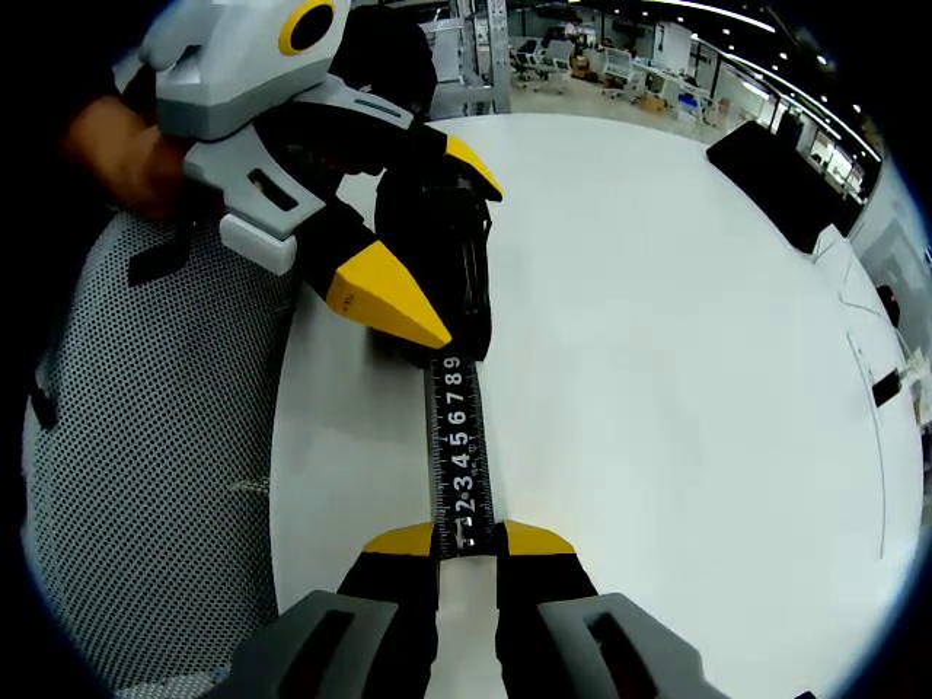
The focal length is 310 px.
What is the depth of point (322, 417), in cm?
15.6
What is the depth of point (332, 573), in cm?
11.8
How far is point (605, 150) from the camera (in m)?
0.27
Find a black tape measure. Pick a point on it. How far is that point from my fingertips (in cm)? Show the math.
Where the fingertips would meet: at (477, 509), depth ≈ 12.5 cm
Black tape measure: at (463, 520), depth ≈ 10.9 cm
Ahead = object depth − fingertip depth = 10.9 − 12.5 = -1.6 cm
Right of the fingertips ≈ -0.6 cm
Down from the fingertips ≈ -0.4 cm
Distance = √(ahead² + right² + down²) = √((-1.6)² + (-0.6)² + (-0.4)²) = 1.8 cm
